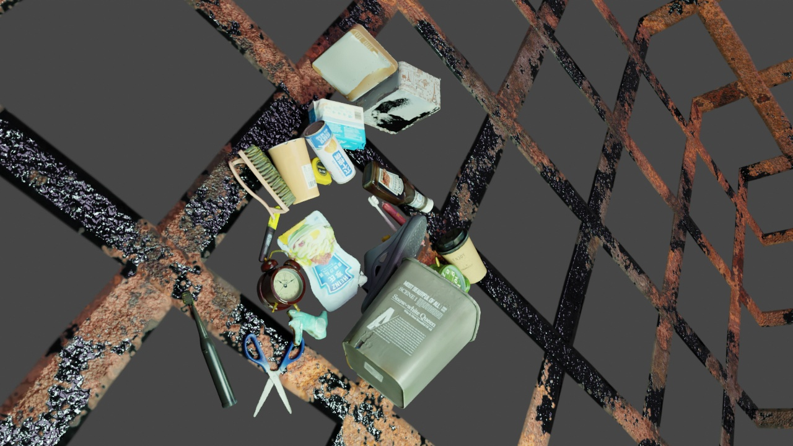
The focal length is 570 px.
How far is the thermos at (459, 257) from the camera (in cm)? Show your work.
Opposite edges: (444, 234), (485, 275)
Actual size parallel to the image plane ≈ 14.4 cm
Size in pixels = sqrt((485 - 444)^2 + (275 - 234)^2) = 58 px
Depth = focal length * actual size / size in pixels = 570 * 14.4 / 58 = 141.5 cm
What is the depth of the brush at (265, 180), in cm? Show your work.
Opposite edges: (238, 151), (287, 212)
Actual size parallel to the image plane ≈ 15.2 cm
Size in pixels = sqrt((287 - 238)^2 + (212 - 151)^2) = 78 px
Depth = focal length * actual size / size in pixels = 570 * 15.2 / 78 = 111.1 cm
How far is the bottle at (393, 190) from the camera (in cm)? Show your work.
Opposite edges: (363, 172), (432, 209)
Actual size parallel to the image plane ≈ 18.8 cm
Size in pixels = sqrt((432 - 363)^2 + (209 - 172)^2) = 78 px
Depth = focal length * actual size / size in pixels = 570 * 18.8 / 78 = 137.4 cm
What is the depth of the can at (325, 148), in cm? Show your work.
Opposite edges: (311, 123), (348, 181)
Actual size parallel to the image plane ≈ 14.5 cm
Size in pixels = sqrt((348 - 311)^2 + (181 - 123)^2) = 69 px
Depth = focal length * actual size / size in pixels = 570 * 14.5 / 69 = 119.8 cm
